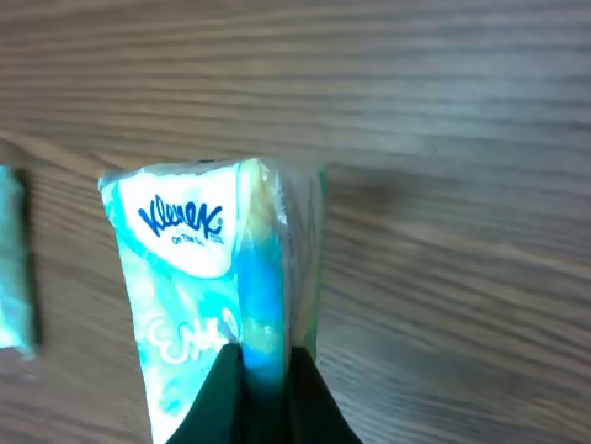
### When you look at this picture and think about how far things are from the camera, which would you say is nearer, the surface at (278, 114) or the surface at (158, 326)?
Going with the surface at (158, 326).

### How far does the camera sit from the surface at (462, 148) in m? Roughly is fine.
Depth: 0.17 metres.

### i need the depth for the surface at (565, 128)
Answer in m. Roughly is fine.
That's 0.16 metres.

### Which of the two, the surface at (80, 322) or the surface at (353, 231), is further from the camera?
It would be the surface at (80, 322).

